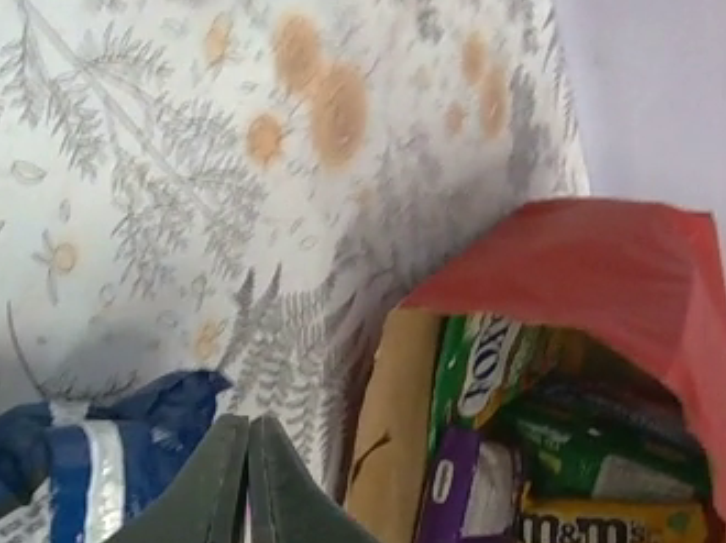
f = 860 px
Compared with point (73, 80), the green pack at (496, 363) is farther from the lens by 27.0cm.
The distance from the camera to the purple pack at (458, 500) is 48.7cm.
The picture puts point (669, 403) at a depth of 57.3cm.
A straight line from the green pack at (496, 363) to the purple pack at (458, 500) would be 8.4cm long.
Point (452, 45) and point (705, 537) differ in depth, and the closer of them is point (452, 45).
Point (467, 372) appears at a camera distance of 50.6cm.
